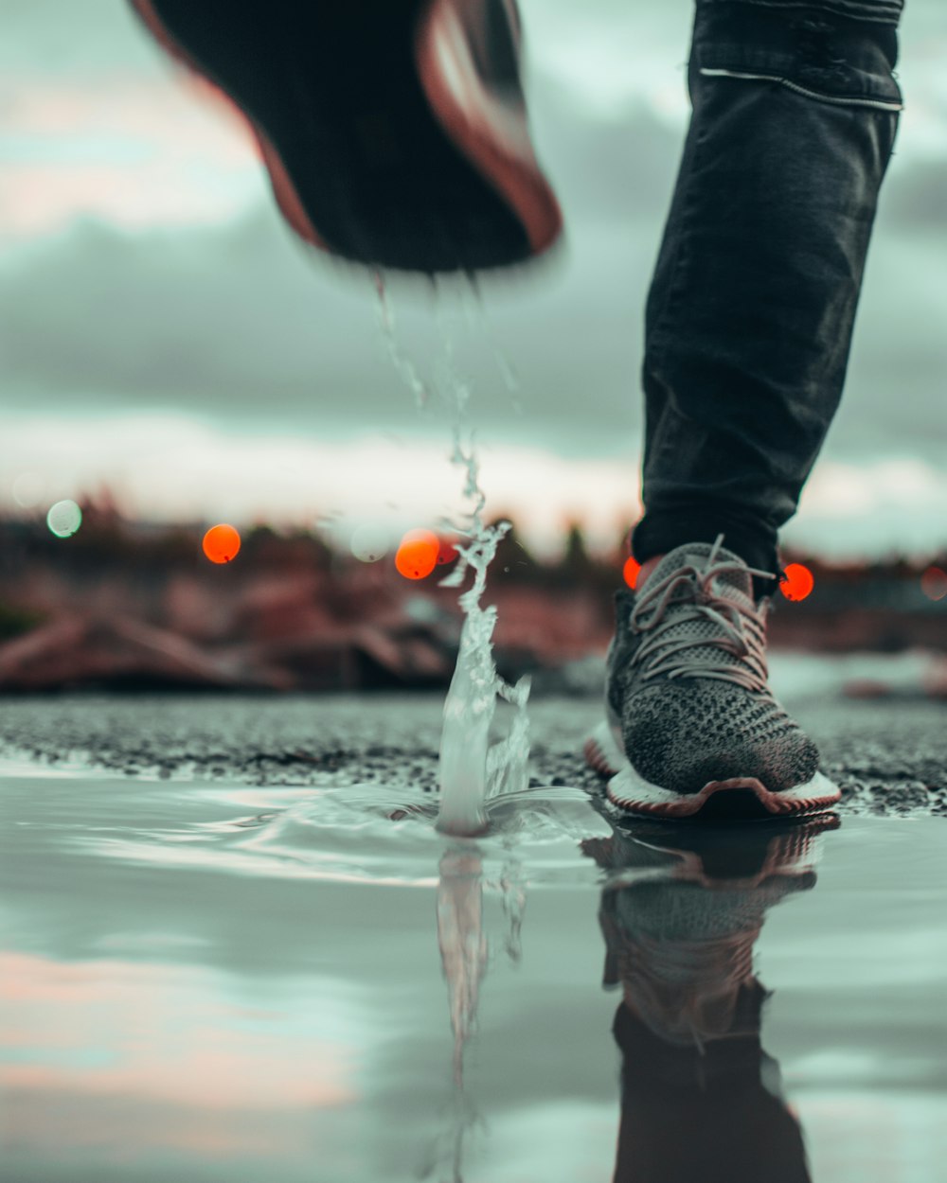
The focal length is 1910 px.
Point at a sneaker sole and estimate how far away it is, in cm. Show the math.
Location: (709, 796)
Edges: (586, 761), (828, 808)
Span in the image = √((828 − 586)² + (808 − 761)²) = 247 px
Physical span ≈ 11.8 cm
Distance from the camera = focal length × physical span / span in the image = 1910 × 11.8 / 247 = 91.2 cm
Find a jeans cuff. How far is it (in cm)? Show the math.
Location: (708, 531)
Edges: (637, 524), (777, 555)
Span in the image = √((777 − 637)² + (555 − 524)²) = 143 px
Physical span ≈ 7.6 cm
Distance from the camera = focal length × physical span / span in the image = 1910 × 7.6 / 143 = 101.5 cm
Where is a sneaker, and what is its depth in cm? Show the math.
Location: (701, 699)
Edges: (666, 555), (729, 815)
Span in the image = √((729 − 666)² + (815 − 555)²) = 268 px
Physical span ≈ 13.3 cm
Distance from the camera = focal length × physical span / span in the image = 1910 × 13.3 / 268 = 94.8 cm
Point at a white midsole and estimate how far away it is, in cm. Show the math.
Location: (658, 795)
Edges: (609, 765), (836, 798)
Span in the image = √((836 − 609)² + (798 − 765)²) = 229 px
Physical span ≈ 11.3 cm
Distance from the camera = focal length × physical span / span in the image = 1910 × 11.3 / 229 = 94.2 cm
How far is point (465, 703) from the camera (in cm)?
87.1
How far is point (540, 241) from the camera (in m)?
1.08
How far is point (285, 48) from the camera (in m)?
0.98
